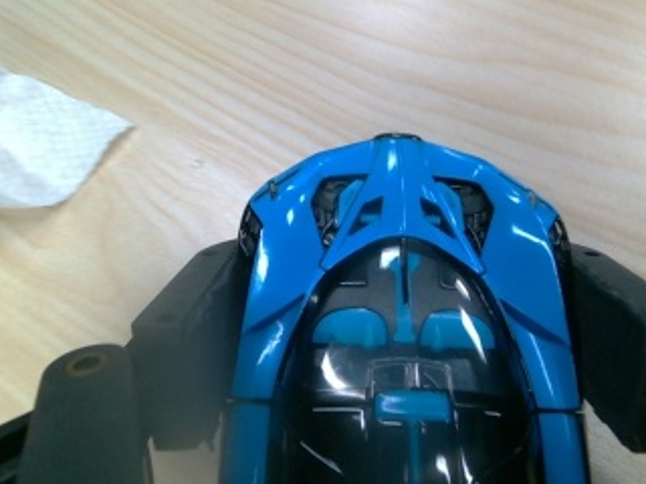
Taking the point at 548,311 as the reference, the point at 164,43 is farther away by 4 inches.
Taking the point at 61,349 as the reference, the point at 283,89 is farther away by 1 inch.
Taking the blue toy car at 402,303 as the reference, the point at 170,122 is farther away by 3 inches.
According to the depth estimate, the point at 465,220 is 3 inches from the camera.
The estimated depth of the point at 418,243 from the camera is 3 inches.
